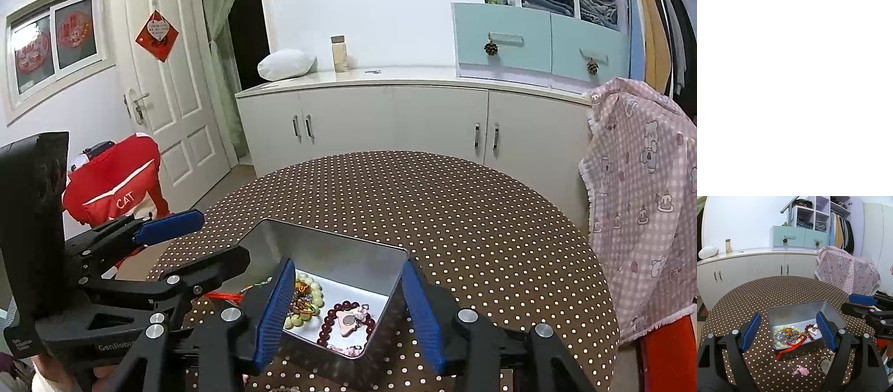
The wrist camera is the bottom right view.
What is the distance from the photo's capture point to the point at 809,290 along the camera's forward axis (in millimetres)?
388

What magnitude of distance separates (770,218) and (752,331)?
4.581 ft

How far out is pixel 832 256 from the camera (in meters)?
0.885

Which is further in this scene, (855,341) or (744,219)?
(744,219)

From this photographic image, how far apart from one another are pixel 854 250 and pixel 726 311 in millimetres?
1639

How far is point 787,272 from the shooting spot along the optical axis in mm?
1006

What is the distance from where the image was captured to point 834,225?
89.8cm

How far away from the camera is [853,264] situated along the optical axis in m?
0.674

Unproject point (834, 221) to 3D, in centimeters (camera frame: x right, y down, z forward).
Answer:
(54.2, -93.7, 86.5)

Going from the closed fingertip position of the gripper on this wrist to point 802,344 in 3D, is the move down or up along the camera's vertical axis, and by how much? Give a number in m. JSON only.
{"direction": "down", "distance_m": 0.045}

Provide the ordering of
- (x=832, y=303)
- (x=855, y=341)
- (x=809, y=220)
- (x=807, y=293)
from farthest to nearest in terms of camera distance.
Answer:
(x=809, y=220), (x=807, y=293), (x=832, y=303), (x=855, y=341)

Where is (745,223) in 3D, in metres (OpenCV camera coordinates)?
(-0.660, -0.950, 0.852)

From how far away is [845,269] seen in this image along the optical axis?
0.762 meters

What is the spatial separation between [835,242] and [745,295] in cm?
118.8

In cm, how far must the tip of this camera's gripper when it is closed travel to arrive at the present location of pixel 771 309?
6.5

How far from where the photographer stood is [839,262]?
0.814 metres

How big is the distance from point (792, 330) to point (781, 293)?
172 mm

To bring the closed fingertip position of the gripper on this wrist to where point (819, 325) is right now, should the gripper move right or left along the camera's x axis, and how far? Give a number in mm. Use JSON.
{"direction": "right", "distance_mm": 38}

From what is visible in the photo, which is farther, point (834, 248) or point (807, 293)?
point (834, 248)

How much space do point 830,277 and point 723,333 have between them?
1.035m

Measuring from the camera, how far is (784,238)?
2.863 feet

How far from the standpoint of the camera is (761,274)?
0.909 metres

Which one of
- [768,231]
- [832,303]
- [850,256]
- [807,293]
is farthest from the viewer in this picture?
[768,231]

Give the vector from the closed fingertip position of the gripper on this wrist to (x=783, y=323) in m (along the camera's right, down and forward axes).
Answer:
(-0.018, 0.045, 0.090)

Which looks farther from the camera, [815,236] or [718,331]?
[815,236]

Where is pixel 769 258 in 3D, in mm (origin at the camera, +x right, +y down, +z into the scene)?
(-249, -352, 856)

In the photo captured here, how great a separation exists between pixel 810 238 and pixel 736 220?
3.445 ft
